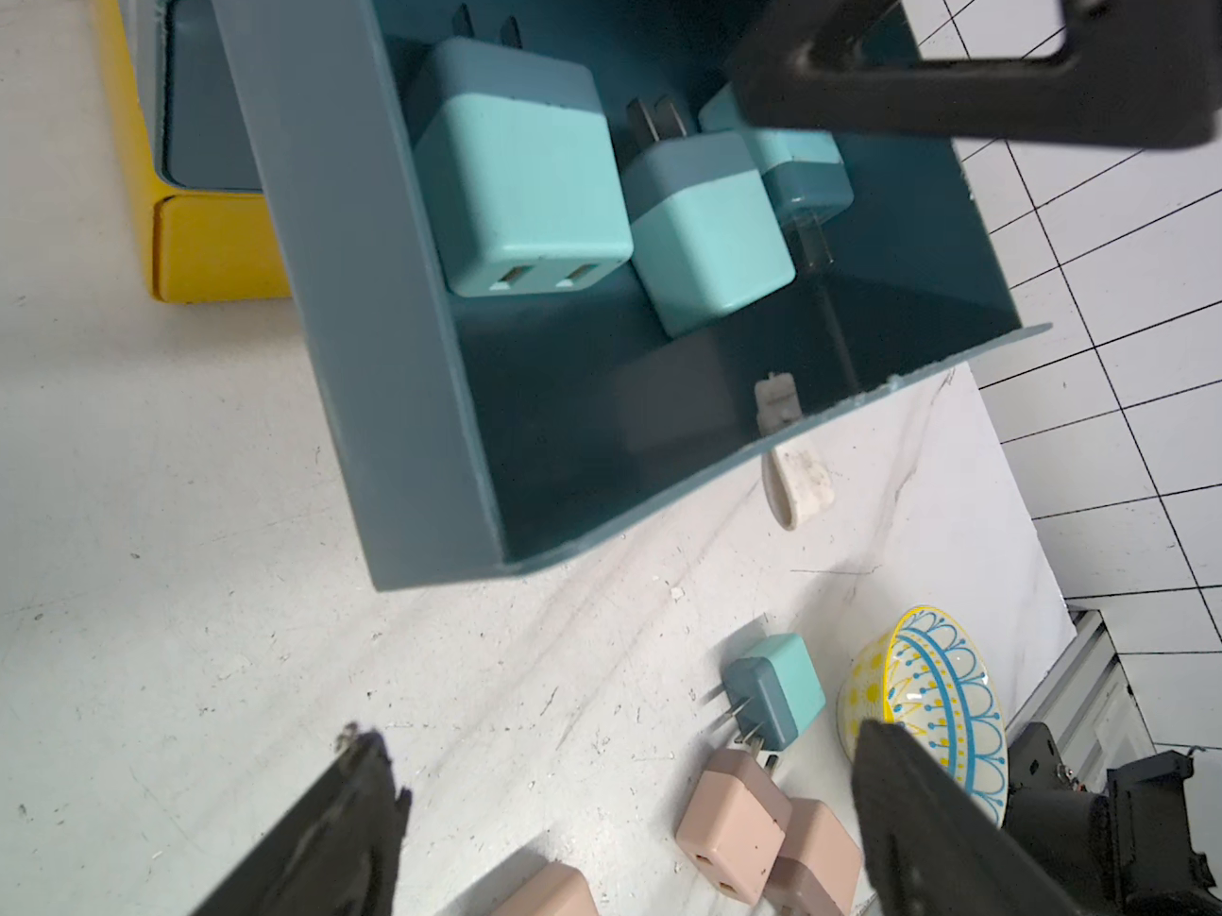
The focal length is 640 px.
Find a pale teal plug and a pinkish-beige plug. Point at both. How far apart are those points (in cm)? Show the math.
Pale teal plug: pixel (711, 258), depth ≈ 16.1 cm
Pinkish-beige plug: pixel (730, 832), depth ≈ 29.1 cm
Offset across the image ≈ 22.2 cm
Depth offset = 29.1 - 16.1 = 13.0 cm
Straight-line distance = √(offset across the image² + depth offset²) = √(22.2² + 13.0²) = 25.7 cm
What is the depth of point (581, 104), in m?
0.14
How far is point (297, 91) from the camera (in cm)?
9.9
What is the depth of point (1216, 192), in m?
0.54
